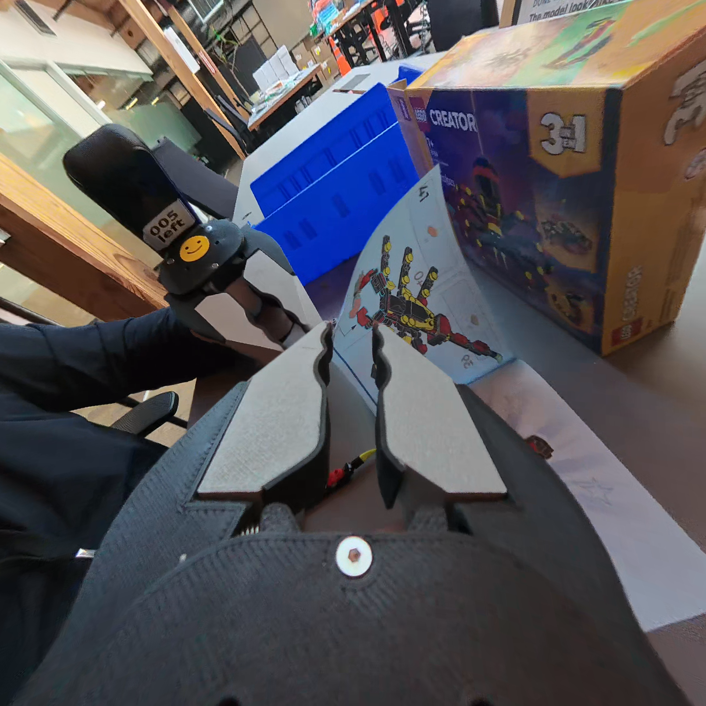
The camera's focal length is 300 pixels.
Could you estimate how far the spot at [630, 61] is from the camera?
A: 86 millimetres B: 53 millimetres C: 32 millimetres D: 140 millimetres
A

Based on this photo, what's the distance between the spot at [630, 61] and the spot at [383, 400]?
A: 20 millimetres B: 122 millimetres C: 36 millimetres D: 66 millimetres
B

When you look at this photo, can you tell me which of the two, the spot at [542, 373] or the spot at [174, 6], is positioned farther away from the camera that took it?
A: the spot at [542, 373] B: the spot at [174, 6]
B

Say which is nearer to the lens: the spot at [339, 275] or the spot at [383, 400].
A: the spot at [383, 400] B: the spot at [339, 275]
A

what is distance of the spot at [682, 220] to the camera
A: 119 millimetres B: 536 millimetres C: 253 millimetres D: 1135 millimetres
A

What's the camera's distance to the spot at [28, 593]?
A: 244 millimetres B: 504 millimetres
A

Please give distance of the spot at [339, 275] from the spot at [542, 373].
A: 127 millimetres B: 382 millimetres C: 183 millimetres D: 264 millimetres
D

